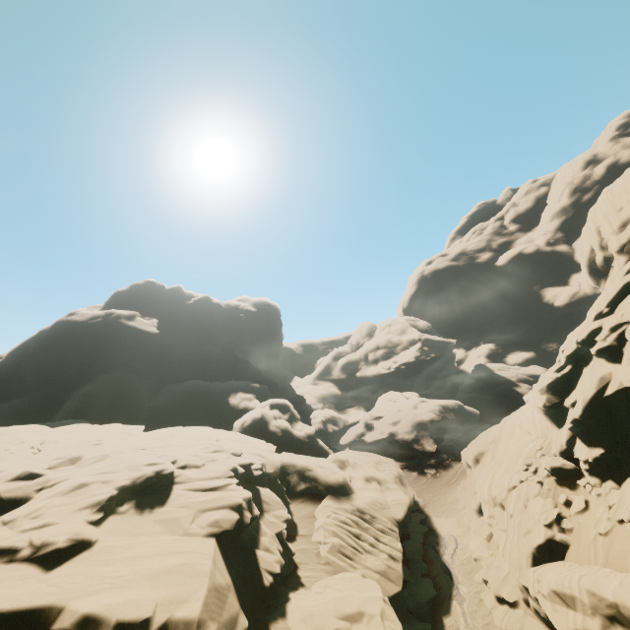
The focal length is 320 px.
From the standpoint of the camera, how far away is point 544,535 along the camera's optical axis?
16.0m

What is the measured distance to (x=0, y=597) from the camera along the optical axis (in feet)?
25.6

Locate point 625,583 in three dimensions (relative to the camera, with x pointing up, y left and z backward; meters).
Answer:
(-9.57, -11.08, -11.23)

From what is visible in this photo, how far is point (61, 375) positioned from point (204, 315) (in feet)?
82.1

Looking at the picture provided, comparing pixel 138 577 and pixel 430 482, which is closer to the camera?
pixel 138 577

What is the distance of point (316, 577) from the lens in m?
14.8

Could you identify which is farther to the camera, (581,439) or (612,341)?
(581,439)

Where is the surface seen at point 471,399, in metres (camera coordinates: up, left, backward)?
(-15.76, -29.22, -59.00)

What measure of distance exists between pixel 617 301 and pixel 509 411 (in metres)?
42.7

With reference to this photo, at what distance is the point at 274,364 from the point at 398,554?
45.9 m

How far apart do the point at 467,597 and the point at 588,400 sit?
12939mm

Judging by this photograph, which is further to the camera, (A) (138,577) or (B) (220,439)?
(B) (220,439)

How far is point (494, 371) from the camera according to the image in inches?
2330

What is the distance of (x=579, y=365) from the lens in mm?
18766

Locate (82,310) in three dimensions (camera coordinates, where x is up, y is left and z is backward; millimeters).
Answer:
(684, 35937, -48625)

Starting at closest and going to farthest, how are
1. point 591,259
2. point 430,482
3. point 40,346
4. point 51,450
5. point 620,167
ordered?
point 51,450, point 430,482, point 591,259, point 40,346, point 620,167

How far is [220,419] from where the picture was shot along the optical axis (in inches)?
1516

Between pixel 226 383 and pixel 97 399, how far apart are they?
586 inches

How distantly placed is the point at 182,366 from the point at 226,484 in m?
38.5

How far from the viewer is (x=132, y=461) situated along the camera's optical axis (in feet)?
48.1

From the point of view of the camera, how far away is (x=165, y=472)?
546 inches

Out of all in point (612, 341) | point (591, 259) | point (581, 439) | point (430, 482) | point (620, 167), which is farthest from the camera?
point (620, 167)

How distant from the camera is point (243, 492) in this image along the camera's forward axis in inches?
567
